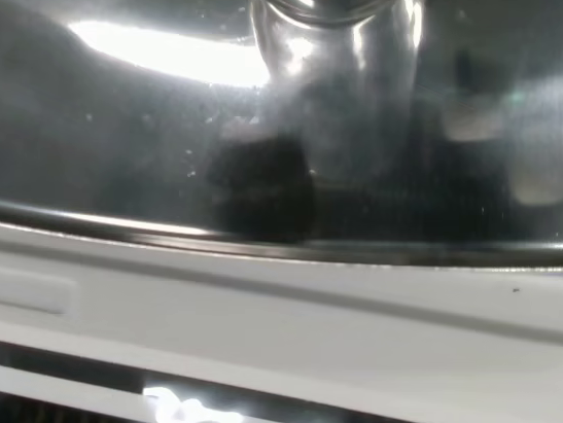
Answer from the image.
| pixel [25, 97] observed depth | 0.162m |
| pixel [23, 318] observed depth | 0.156m |
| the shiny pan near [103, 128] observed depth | 0.156m |
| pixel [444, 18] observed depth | 0.159m |
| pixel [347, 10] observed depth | 0.164m |
